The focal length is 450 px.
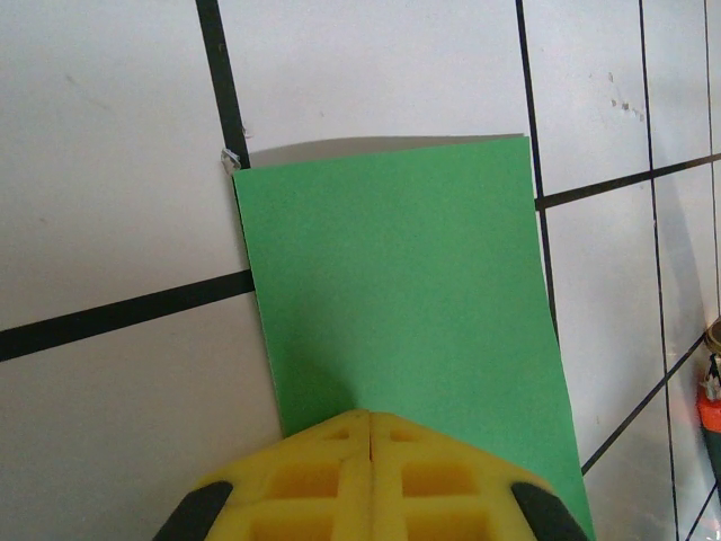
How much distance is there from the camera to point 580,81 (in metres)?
0.158

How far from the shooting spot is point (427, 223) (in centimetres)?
10.8

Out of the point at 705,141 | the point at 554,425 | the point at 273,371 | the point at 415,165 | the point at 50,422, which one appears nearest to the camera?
the point at 50,422

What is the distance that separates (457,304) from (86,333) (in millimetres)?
83

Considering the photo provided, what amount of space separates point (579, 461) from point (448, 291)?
0.097 m

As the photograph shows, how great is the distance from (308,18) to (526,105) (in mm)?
79

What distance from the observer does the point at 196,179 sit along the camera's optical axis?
0.074 meters

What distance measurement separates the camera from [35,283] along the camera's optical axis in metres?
0.061

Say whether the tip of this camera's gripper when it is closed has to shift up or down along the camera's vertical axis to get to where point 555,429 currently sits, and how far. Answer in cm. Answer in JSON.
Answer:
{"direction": "down", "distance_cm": 1.9}

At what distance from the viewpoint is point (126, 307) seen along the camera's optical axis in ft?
0.222

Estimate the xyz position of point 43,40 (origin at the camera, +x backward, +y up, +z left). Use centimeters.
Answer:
(-6.1, 3.2, 4.3)

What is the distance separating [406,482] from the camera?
72 mm

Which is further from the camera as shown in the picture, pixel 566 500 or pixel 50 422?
pixel 566 500

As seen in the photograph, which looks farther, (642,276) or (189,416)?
(642,276)

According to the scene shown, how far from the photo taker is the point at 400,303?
10.3 cm

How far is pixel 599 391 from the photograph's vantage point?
0.563 ft

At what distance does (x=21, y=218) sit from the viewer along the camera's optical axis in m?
0.059

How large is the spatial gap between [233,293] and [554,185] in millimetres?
116

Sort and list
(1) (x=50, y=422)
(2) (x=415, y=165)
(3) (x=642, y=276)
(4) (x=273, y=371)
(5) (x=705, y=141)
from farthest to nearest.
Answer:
(5) (x=705, y=141) > (3) (x=642, y=276) > (2) (x=415, y=165) > (4) (x=273, y=371) > (1) (x=50, y=422)

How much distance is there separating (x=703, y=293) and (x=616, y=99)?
148mm

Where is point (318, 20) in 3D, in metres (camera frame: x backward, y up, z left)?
(-0.088, 0.050, 0.008)

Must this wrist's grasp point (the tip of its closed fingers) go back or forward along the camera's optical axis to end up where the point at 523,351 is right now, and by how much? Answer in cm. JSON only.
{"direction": "forward", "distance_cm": 4.2}

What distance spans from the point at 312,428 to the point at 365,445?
0.038 feet

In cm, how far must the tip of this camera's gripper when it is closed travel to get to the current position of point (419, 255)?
4.3

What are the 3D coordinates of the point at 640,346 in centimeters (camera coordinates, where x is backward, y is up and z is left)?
(-19.7, -3.3, -12.6)

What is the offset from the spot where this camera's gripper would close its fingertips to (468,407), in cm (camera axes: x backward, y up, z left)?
(-2.5, -0.2, -2.8)

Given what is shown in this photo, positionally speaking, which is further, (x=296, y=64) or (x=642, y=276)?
(x=642, y=276)
